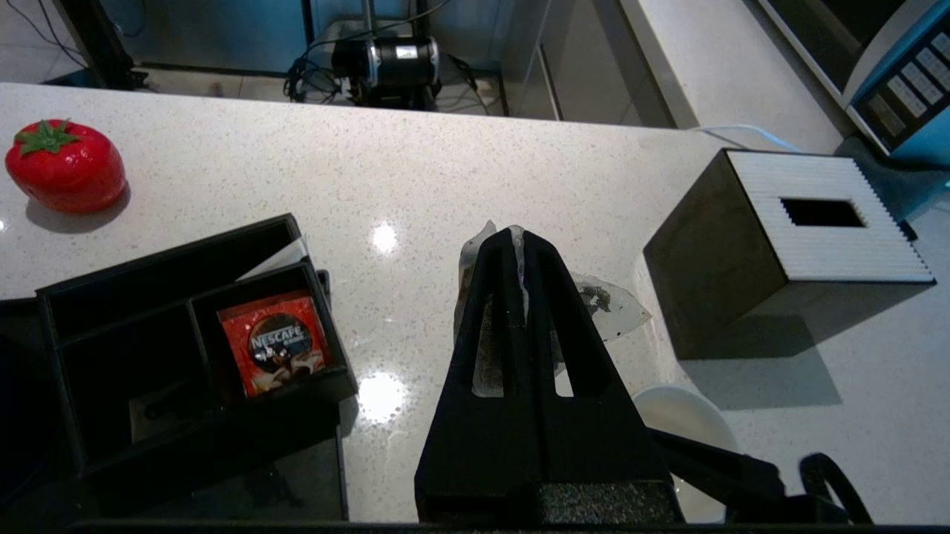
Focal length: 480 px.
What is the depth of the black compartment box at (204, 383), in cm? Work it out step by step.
Physical size ≈ 16.9 cm
Edges: (164, 251), (232, 474)
Size in pixels = √((232 - 164)² + (474 - 251)²) = 233 px
Distance = focal length × physical size / size in pixels = 480 × 16.9 / 233 = 34.8 cm
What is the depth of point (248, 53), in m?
1.541
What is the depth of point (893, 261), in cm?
35.4
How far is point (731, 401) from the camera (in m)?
0.447
